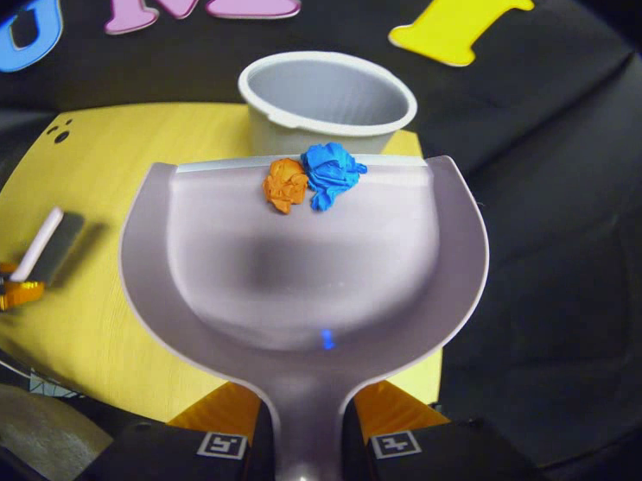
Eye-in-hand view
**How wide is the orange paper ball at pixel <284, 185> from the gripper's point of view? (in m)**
0.03 m.

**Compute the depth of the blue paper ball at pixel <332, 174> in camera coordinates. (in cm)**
17 cm.

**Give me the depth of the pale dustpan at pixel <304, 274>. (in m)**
0.18 m.

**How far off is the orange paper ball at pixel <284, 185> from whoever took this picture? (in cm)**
18 cm.

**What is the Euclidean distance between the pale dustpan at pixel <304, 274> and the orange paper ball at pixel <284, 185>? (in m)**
0.07 m.

